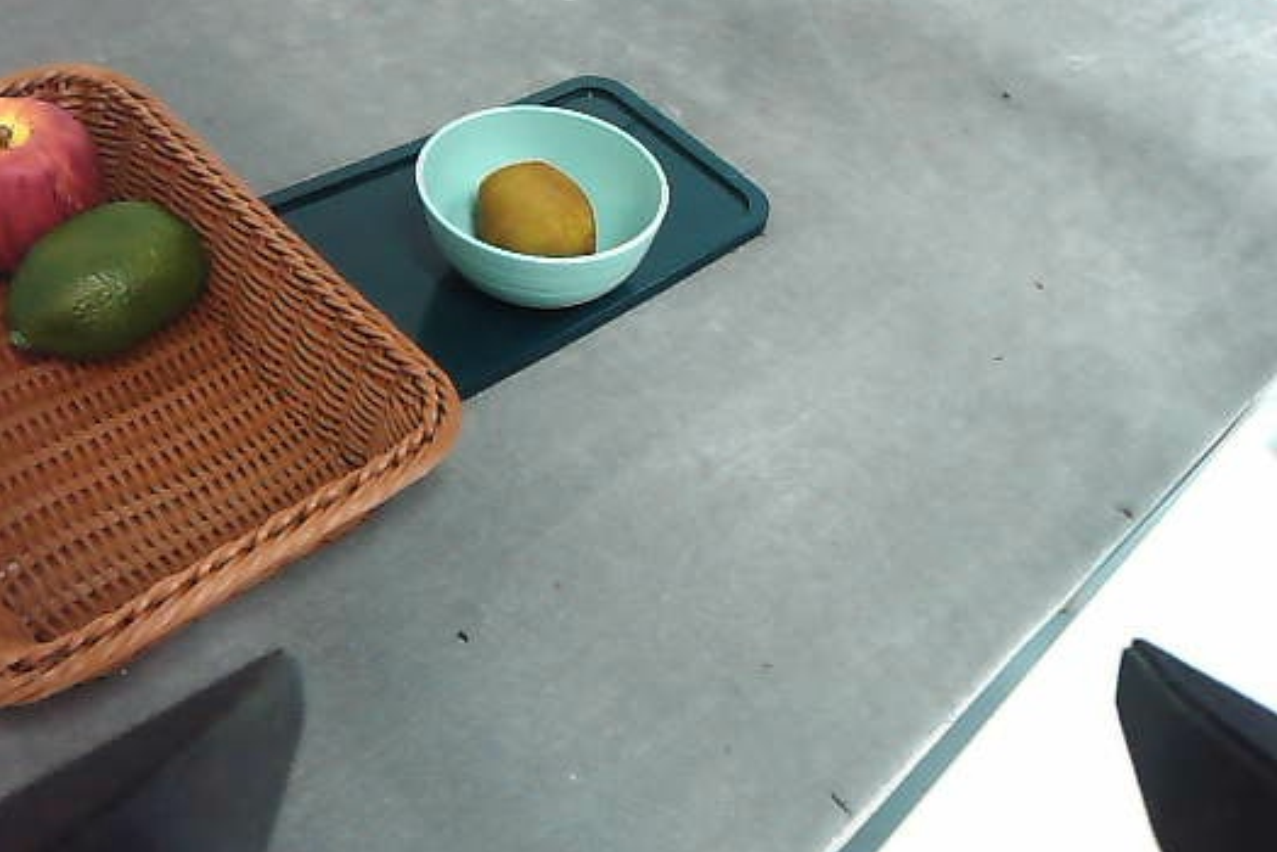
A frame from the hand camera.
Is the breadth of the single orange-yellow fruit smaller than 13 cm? yes
